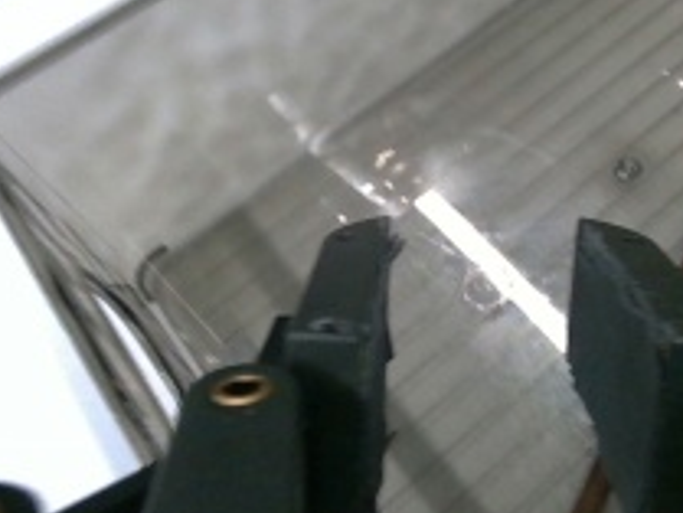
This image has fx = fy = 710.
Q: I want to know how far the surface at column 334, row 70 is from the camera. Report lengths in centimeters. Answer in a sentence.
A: The surface at column 334, row 70 has a depth from the camera of 21.0 cm.
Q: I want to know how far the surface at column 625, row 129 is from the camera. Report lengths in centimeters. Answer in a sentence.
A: The surface at column 625, row 129 has a depth from the camera of 20.2 cm.
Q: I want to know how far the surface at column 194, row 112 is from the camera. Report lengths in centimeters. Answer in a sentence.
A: The surface at column 194, row 112 has a depth from the camera of 19.1 cm.
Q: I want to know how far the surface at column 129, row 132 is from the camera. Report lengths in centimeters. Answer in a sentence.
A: The surface at column 129, row 132 has a depth from the camera of 18.3 cm.
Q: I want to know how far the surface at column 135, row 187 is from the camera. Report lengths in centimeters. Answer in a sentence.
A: The surface at column 135, row 187 has a depth from the camera of 19.5 cm.
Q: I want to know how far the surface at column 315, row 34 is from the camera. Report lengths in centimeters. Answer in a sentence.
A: The surface at column 315, row 34 has a depth from the camera of 19.7 cm.
